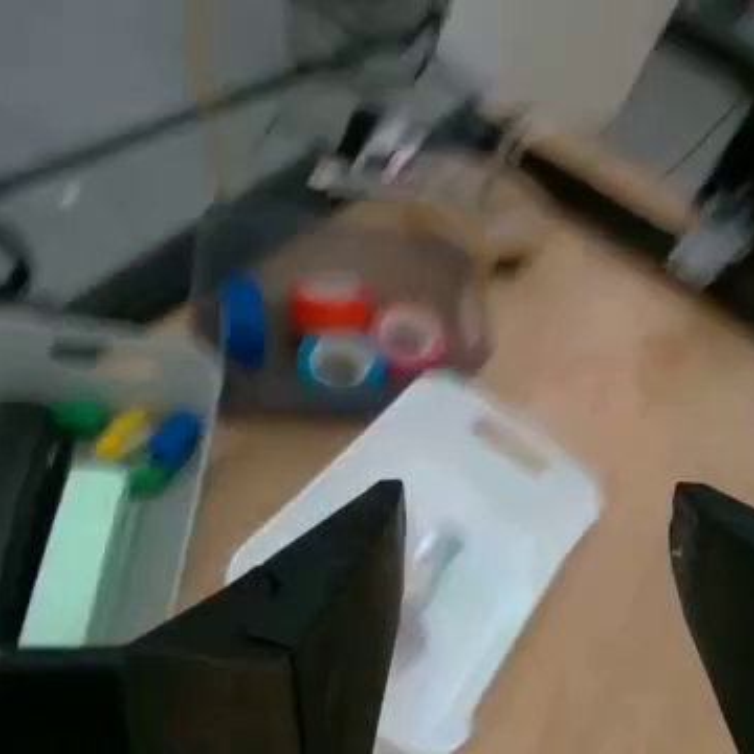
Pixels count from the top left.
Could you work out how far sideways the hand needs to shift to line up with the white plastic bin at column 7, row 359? left 0.268 m
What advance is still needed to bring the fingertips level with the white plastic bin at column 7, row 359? 0.258 m
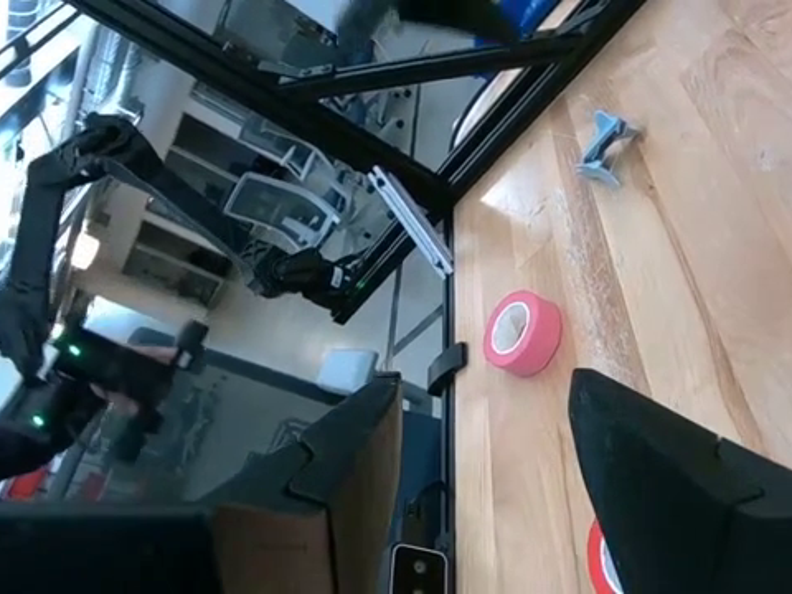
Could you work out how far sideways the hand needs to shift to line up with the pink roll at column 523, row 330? right 0.058 m
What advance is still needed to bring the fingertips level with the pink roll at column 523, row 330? 0.269 m
